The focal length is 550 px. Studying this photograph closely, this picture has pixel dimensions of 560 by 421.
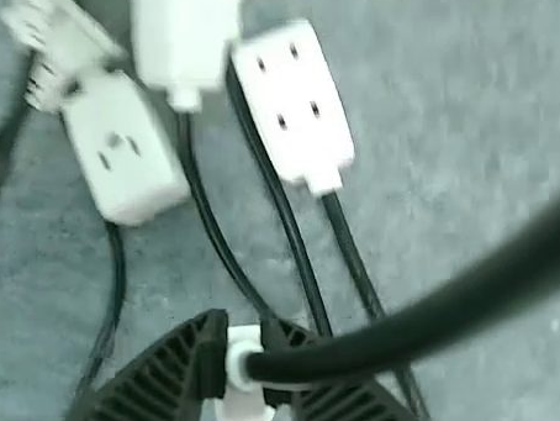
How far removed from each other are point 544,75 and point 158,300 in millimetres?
159

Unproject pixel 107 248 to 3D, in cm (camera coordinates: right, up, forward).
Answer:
(-6.5, -1.5, 21.2)

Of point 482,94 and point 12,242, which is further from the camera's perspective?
point 12,242

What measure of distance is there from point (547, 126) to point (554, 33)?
0.109ft

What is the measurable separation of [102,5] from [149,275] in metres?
0.11

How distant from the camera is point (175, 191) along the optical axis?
19.9 centimetres

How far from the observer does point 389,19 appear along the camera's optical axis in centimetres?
20.6

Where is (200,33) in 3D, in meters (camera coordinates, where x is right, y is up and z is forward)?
(-0.027, 0.061, 0.193)

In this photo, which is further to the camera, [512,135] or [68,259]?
[68,259]

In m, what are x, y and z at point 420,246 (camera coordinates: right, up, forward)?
(0.049, -0.012, 0.193)

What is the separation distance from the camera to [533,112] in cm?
19.2

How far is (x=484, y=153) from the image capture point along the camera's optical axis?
193 millimetres

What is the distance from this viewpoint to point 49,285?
21.5 centimetres

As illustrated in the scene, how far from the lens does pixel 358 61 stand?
20.6cm

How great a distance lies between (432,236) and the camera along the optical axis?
192 mm

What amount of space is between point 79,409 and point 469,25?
0.586 feet

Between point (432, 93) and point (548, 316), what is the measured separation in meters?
0.09

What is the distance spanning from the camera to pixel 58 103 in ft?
0.70

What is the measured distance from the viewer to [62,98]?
212mm

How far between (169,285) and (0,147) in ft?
0.28
